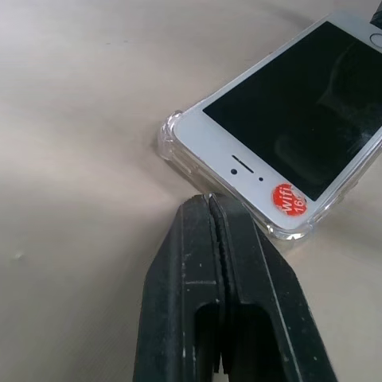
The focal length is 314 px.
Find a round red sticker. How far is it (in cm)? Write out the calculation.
Location: (289, 200)
Opposite edges: (274, 188), (302, 214)
Size in pixels = √((302 − 274)² + (214 − 188)²) = 38 px
True size ≈ 1.2 cm
Depth = focal length × true size / size in pixels = 314 × 1.2 / 38 = 9.9 cm
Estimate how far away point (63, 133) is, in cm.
11.1
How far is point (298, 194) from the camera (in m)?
0.103
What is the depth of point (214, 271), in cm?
6.1
